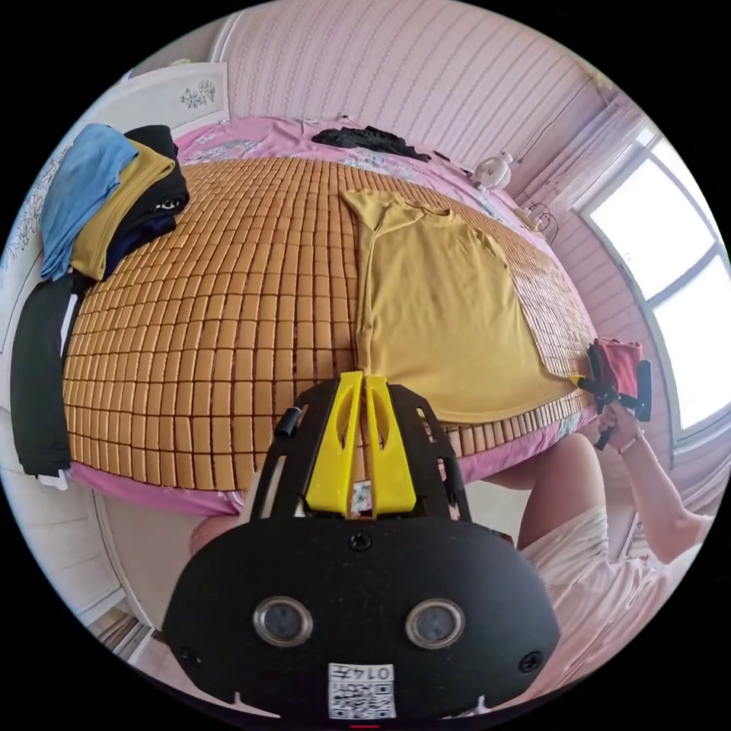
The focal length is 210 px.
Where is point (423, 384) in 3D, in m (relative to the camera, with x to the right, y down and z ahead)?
(0.091, 0.017, 0.348)

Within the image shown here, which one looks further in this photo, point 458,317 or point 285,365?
point 458,317

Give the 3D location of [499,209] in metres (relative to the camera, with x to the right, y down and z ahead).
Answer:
(0.853, -1.069, 0.998)

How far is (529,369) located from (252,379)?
61.1 cm

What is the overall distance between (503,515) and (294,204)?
1.952 meters

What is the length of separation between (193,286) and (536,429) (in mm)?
768

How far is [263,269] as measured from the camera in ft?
1.068

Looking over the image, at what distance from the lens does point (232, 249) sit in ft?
1.058

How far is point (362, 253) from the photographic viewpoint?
0.406 metres

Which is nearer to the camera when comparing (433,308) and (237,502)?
(237,502)

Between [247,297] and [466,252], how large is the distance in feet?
2.023

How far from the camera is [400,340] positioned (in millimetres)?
360

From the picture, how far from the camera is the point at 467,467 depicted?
33.6 centimetres

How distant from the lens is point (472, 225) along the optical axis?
2.244ft

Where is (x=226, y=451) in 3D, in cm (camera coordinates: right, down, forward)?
(-17.9, 9.8, 22.7)

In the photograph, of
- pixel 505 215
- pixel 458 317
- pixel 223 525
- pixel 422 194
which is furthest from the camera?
pixel 505 215

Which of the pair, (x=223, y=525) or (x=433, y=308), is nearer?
(x=223, y=525)

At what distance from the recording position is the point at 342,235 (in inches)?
16.31

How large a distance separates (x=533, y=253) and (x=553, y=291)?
28.6 cm

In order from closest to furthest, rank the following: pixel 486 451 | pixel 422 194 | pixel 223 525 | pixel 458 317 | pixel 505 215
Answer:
1. pixel 223 525
2. pixel 486 451
3. pixel 458 317
4. pixel 422 194
5. pixel 505 215

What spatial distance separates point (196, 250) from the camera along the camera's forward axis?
30.1 cm

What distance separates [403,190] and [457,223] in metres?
0.237

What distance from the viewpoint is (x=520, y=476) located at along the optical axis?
563mm
